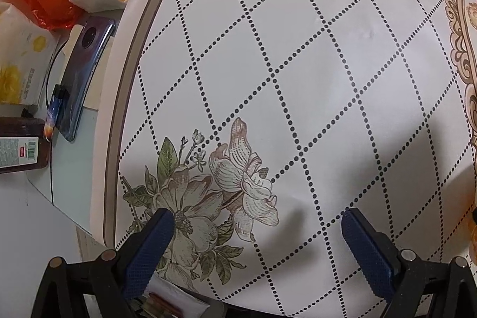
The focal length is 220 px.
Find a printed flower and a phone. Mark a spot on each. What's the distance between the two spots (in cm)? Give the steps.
Printed flower: pixel (234, 166), depth: about 16.4 cm
Phone: pixel (98, 30), depth: about 17.6 cm
Difference across the image: about 23.1 cm
Depth difference = 17.6 - 16.4 = 1.2 cm
Distance = sqrt(difference across the image^2 + depth difference^2) = sqrt(23.1^2 + 1.2^2) = 23.1 cm
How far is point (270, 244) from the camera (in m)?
0.162
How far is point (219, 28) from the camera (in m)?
0.162
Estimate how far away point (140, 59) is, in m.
0.176
